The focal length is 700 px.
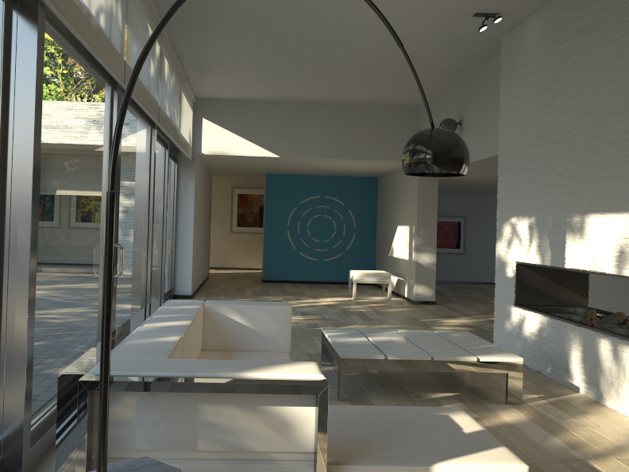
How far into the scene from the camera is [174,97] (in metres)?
8.01

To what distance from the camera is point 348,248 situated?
14326 millimetres

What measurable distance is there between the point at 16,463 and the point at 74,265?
1.24 meters

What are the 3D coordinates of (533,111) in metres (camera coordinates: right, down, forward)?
(1.88, -1.07, 6.12)

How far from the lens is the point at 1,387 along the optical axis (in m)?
2.99

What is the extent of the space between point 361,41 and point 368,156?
377 centimetres

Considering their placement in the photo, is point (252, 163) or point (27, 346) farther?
point (252, 163)

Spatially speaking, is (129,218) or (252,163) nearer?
(129,218)

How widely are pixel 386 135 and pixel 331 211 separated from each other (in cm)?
364

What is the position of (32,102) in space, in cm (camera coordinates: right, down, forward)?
(-122, -57, 298)

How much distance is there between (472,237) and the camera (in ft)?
51.4

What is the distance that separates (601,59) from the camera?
4.95 m

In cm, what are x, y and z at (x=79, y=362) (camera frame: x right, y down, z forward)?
(-81, 44, 240)

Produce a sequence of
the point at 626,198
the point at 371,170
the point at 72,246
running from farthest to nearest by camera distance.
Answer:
the point at 371,170 > the point at 626,198 > the point at 72,246

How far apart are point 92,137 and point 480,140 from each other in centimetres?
498

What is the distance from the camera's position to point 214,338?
4238 mm

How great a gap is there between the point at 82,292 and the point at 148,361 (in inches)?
75.7

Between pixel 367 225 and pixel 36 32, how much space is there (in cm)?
1162

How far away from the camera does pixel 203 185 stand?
1262cm

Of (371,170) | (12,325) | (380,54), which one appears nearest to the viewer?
(12,325)

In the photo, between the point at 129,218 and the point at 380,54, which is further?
the point at 380,54

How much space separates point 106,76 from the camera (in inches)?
180

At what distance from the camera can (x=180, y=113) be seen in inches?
345
